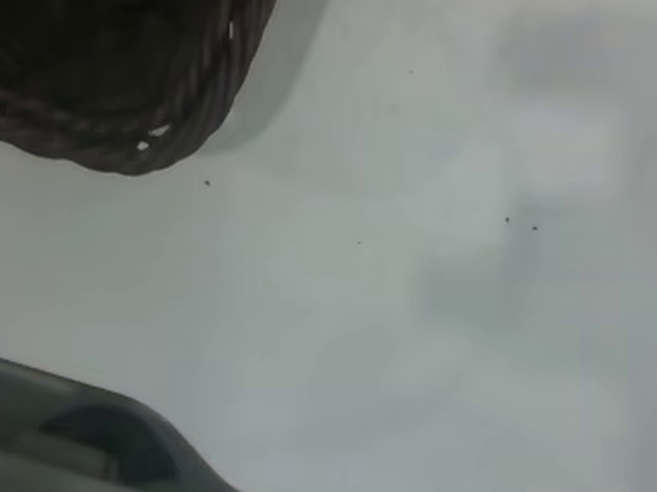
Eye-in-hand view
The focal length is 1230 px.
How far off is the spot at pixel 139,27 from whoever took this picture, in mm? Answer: 411mm.
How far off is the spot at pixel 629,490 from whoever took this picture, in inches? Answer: 17.3in.
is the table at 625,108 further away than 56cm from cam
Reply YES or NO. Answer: NO.
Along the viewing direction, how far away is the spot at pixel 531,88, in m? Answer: 0.424m.
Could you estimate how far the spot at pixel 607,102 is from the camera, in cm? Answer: 42.2cm.
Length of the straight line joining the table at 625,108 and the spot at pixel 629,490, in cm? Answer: 13.4cm.
